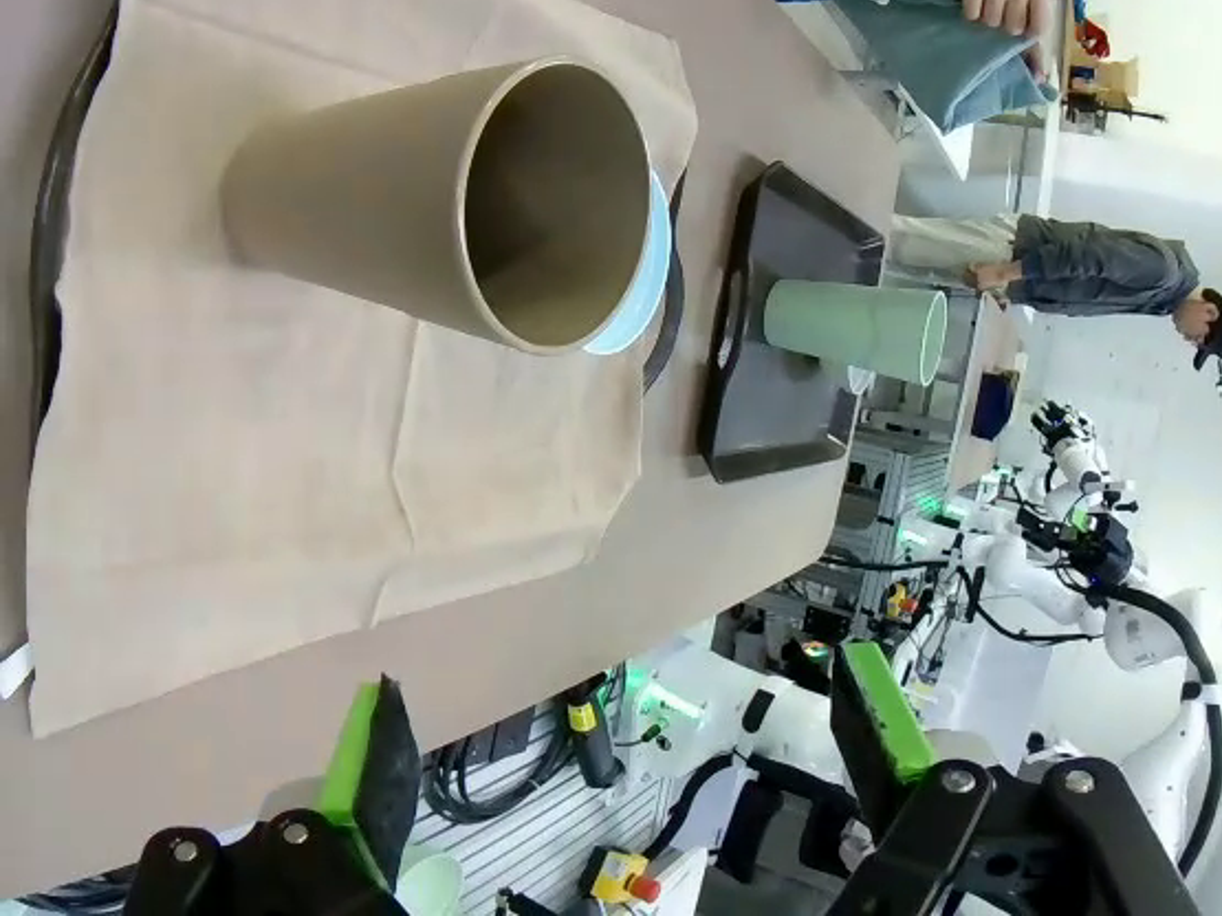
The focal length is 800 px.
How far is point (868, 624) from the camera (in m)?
2.349
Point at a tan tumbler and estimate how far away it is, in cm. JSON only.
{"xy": [384, 194], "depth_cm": 20.6}
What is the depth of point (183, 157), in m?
0.256
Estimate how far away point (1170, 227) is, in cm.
384.4
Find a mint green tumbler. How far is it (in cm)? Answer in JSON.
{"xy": [888, 331], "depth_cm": 67.9}
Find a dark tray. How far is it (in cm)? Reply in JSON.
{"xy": [776, 415], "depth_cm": 83.1}
